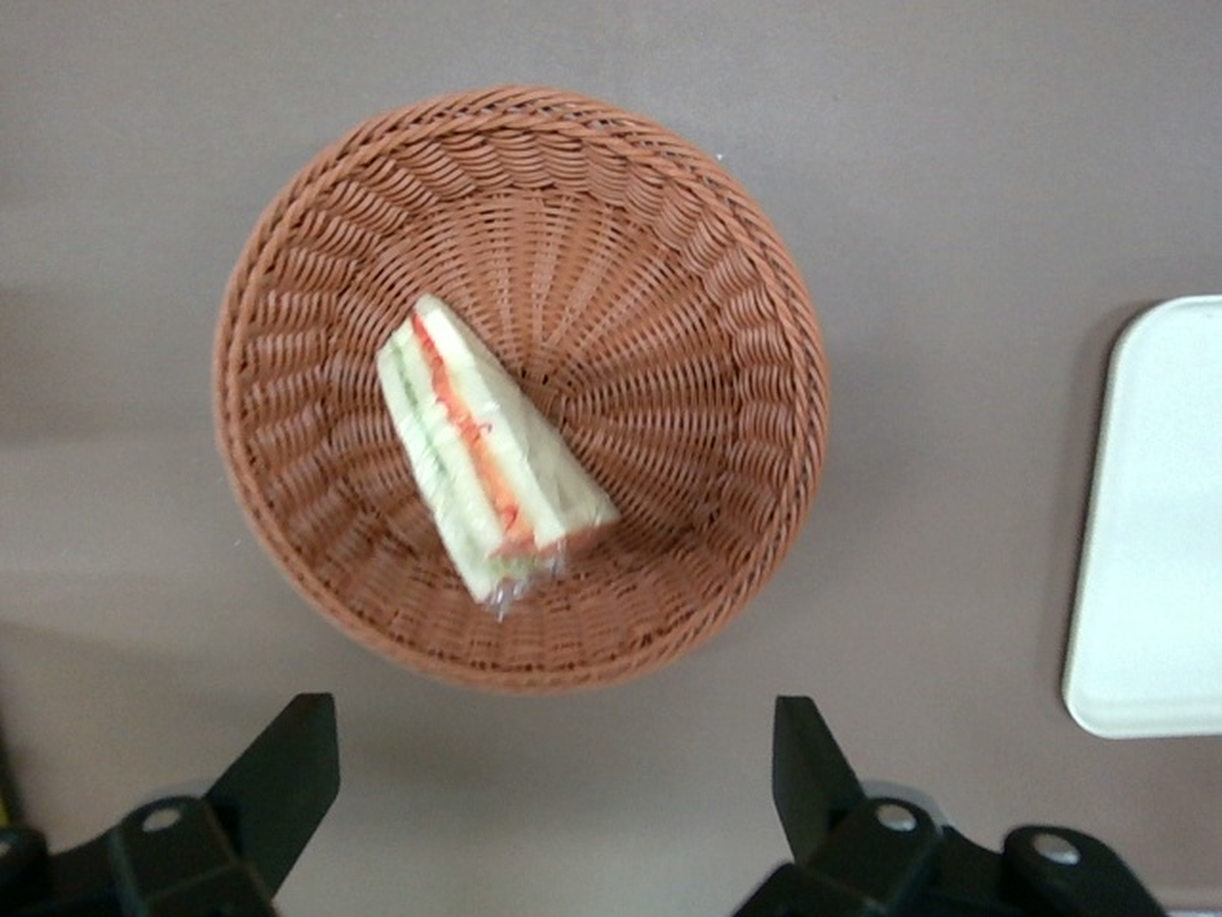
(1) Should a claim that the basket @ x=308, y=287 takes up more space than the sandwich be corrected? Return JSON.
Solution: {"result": "no"}
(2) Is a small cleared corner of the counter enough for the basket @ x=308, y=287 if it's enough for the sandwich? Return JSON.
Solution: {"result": "no"}
